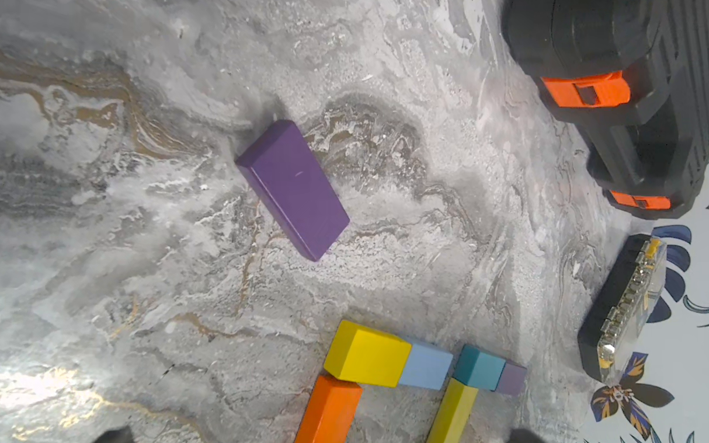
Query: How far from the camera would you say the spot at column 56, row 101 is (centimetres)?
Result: About 12.2 cm
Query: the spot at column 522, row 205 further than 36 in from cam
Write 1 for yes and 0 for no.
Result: 0
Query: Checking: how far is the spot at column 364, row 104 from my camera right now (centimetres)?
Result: About 21.4 cm
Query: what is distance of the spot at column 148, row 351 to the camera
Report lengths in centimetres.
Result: About 15.9 cm
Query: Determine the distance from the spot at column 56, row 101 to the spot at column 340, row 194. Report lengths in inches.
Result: About 5.2 in
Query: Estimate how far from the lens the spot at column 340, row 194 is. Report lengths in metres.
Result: About 0.216 m
